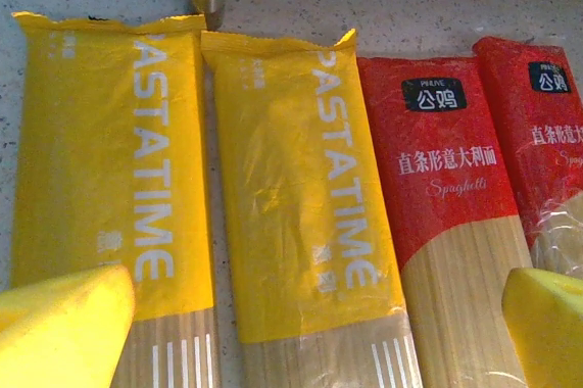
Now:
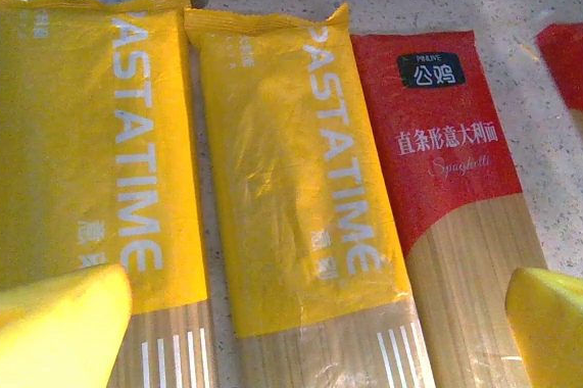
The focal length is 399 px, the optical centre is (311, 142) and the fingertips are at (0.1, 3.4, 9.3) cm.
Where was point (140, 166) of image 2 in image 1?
[155, 181]
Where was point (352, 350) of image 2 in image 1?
[347, 359]
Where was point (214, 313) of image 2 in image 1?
[219, 320]
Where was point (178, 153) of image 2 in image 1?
[191, 169]
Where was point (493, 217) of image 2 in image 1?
[488, 238]
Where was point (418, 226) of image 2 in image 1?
[414, 243]
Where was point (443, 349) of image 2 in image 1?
[433, 362]
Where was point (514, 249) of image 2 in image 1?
[506, 269]
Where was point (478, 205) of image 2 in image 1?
[473, 225]
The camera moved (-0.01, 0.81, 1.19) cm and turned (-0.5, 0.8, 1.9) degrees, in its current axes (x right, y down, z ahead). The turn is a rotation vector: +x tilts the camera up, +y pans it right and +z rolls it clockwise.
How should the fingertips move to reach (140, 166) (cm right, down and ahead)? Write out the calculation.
Match in image 1: (155, 181)
Lens distortion: small
Without the rotation = (155, 181) rotated by (0.5, -0.8, -1.9) degrees = (150, 183)
Disparity in y = 183 - 166 = 17 px
Pixels from centre = 183 - 142 = 41 px
Depth = (focal length * move down - pixels from centre * move ahead) / disparity = (399 * 0.81 - 41 * 1.19) / 17 = (323.19 - 48.79) / 17 = 274.4 / 17 = 16.1 cm
Right of the camera = (x - centre x) * depth / focal length = (140 - 311) * 16.1 / 399 = -6.9 cm
Down from the camera = (y - centre y) * depth / focal length = (166 - 142) * 16.1 / 399 = 1.0 cm
Offset = (right, down, depth) - fingertips = (-6.9, 1.0, 16.1) - (0.1, 3.4, 9.3) = (-7.0, -2.4, 6.8) cm
Would closing now pinch that exact spot? no
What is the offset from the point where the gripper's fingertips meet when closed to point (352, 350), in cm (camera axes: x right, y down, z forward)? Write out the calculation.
Match in image 1: (347, 359)
Lens distortion: small
Without the rotation = (347, 359) rotated by (0.5, -0.8, -1.9) degrees = (348, 353)
Disparity in x = 348 - 352 = -4 px, too small to triangulate
Estimated depth ≈ 16.8 cm
Right of the camera = (x - centre x) * depth / focal length = (352 - 311) * 16.8 / 399 = 1.7 cm
Down from the camera = (y - centre y) * depth / focal length = (350 - 142) * 16.8 / 399 = 8.8 cm
Offset = (right, down, depth) - fingertips = (1.7, 8.8, 16.8) - (0.1, 3.4, 9.3) = (1.6, 5.4, 7.5) cm
Would closing now pinch that exact spot? no
